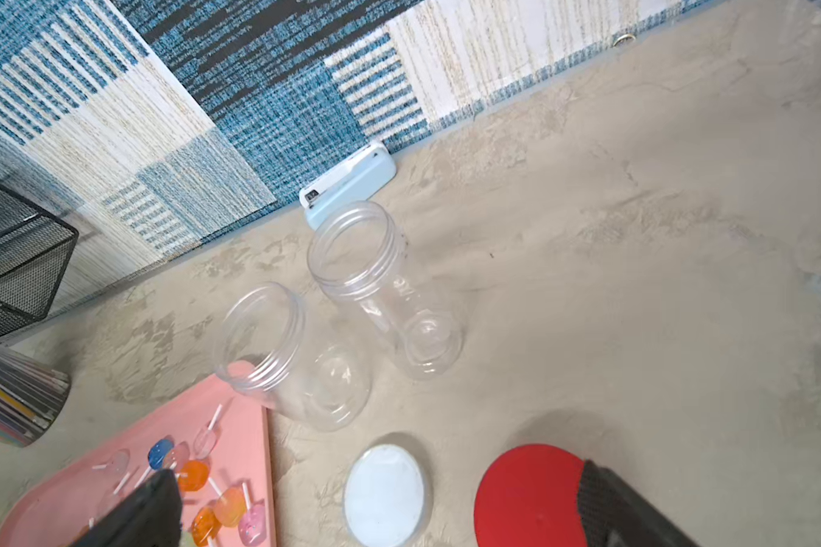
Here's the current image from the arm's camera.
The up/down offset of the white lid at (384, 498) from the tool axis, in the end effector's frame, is 140 mm down.
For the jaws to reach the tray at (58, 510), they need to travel 302 mm left, 272 mm down and 180 mm forward.
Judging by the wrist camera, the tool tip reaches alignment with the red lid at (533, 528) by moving down.
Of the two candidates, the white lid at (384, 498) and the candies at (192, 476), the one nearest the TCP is the white lid.
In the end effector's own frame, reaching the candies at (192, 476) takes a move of 152 mm left, 198 mm down and 157 mm forward.
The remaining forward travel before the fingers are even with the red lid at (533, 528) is 57 mm.
